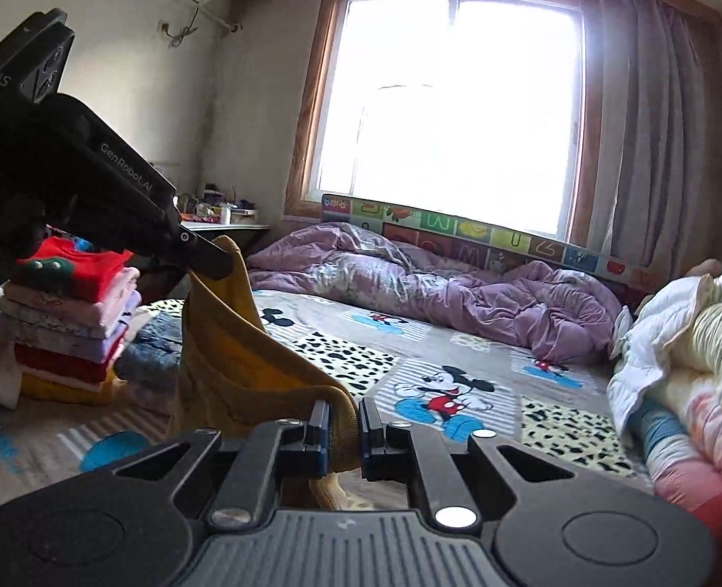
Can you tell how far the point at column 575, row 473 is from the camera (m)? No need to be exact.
That's 0.06 metres.
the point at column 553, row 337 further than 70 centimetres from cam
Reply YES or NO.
YES.
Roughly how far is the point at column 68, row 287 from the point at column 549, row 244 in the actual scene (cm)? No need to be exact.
Estimated: 170 centimetres.
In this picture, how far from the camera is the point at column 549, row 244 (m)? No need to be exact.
1.56 metres or so.
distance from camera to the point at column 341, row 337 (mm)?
It's 1108 millimetres away.
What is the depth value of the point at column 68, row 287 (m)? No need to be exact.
Approximately 0.44 metres.
